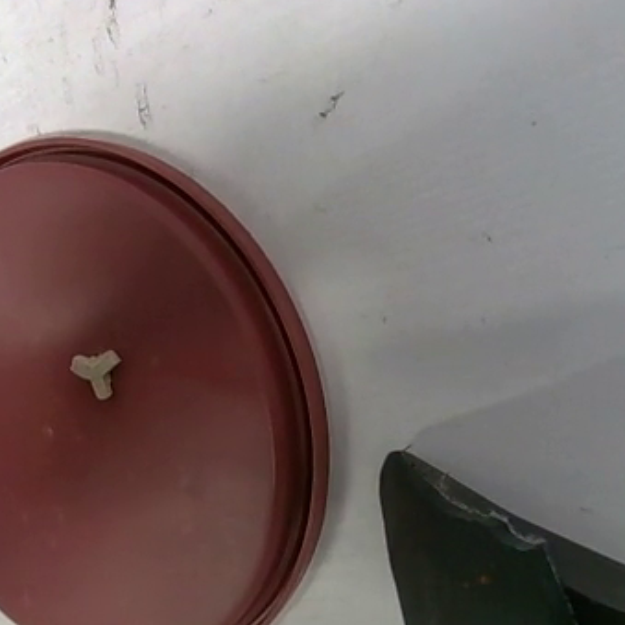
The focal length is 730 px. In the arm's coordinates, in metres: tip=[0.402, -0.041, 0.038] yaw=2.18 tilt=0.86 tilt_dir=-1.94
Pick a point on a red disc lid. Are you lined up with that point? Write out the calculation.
Red disc lid: at (146, 511)
Spot straight below the gripper: (210, 453)
Offset right in the picture ≈ -0.019 m
Offset up in the picture ≈ -0.017 m
Picture right, in the arm's axes = (cos(yaw), sin(yaw)) = (cos(2.18), sin(2.18)) = (-0.572, 0.820)
Picture up, in the arm's axes = (-sin(yaw), cos(yaw)) = (-0.820, -0.572)
Move = offset right · picture right + offset up · picture up = -0.019 · (-0.572, 0.820) + (-0.017) · (-0.820, -0.572) = (0.025, -0.006) m
Target = tip + move = (0.402, -0.041) + (0.025, -0.006) = (0.427, -0.047) m
Distance to move = √(0.025² + (-0.006)²) = 0.026 m
Lined up (within 0.02 m)? 0.026 ≥ 0.02, so no
